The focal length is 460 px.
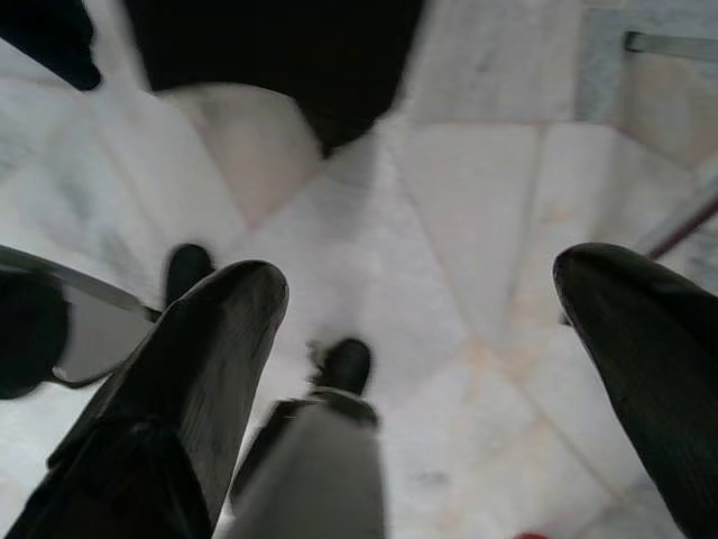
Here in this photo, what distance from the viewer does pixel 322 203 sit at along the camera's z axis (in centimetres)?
61.8

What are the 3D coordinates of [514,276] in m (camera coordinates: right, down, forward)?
(0.217, 0.018, 0.632)

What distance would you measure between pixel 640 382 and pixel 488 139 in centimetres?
59.7

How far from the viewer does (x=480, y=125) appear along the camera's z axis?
624 millimetres

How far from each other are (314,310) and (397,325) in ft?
0.382

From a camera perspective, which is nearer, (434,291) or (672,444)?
(672,444)

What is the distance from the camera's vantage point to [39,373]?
0.303 meters

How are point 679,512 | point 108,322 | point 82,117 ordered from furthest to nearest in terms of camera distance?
point 82,117
point 108,322
point 679,512

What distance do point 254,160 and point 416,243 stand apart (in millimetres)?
249

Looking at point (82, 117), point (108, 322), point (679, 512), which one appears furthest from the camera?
point (82, 117)

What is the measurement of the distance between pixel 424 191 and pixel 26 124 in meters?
0.539

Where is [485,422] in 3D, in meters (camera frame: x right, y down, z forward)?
(0.178, 0.225, 0.638)

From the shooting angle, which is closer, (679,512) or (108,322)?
(679,512)

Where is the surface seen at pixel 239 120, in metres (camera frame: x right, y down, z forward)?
(-0.162, -0.193, 0.609)

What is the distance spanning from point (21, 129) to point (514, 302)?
70.5cm

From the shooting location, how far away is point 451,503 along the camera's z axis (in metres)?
0.640

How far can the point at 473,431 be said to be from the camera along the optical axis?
2.092 feet

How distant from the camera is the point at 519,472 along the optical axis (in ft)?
2.106

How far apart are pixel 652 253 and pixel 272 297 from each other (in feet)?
1.872

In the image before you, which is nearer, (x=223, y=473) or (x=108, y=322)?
(x=223, y=473)

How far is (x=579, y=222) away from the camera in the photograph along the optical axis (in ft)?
2.075

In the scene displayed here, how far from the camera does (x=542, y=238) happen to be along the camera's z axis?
0.632 meters

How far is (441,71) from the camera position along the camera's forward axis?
0.620 meters
